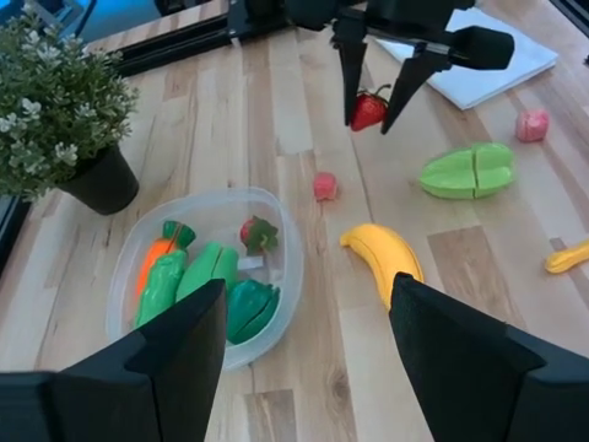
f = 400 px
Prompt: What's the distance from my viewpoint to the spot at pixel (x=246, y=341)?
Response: ~12.0 in.

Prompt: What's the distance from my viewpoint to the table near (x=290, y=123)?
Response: ~19.7 in.

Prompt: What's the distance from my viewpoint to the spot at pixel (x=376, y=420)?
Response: ~11.2 in.

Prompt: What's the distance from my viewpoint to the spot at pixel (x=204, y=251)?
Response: ~13.6 in.

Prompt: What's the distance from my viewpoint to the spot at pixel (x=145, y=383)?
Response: ~2.2 in.

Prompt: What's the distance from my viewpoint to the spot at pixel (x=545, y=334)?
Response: ~11.5 in.

